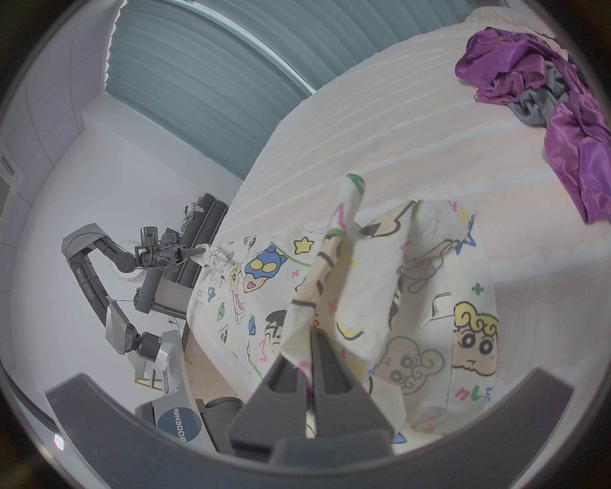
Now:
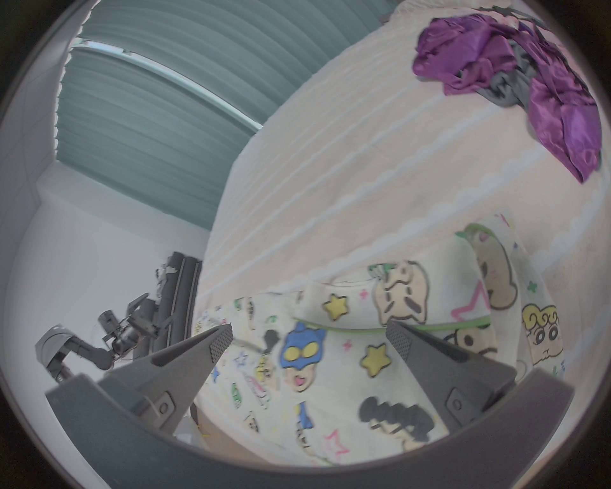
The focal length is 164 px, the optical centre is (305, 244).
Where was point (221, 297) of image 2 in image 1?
[236, 235]
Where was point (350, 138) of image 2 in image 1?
[379, 122]
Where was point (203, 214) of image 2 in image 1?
[240, 164]
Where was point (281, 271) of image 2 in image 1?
[286, 220]
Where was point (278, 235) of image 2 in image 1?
[294, 192]
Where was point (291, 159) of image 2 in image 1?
[327, 130]
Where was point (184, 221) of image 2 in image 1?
[221, 167]
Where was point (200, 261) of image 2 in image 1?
[227, 206]
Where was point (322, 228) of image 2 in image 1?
[326, 192]
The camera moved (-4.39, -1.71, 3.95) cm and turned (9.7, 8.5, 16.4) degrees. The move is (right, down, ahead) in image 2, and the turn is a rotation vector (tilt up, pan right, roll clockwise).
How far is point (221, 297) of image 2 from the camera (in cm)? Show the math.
In image 1: (236, 235)
Lens distortion: too large to triangulate
Estimated depth ≈ 37.6 cm
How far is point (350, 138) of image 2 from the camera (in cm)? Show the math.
In image 1: (379, 122)
Lens distortion: too large to triangulate
Estimated depth ≈ 24.1 cm
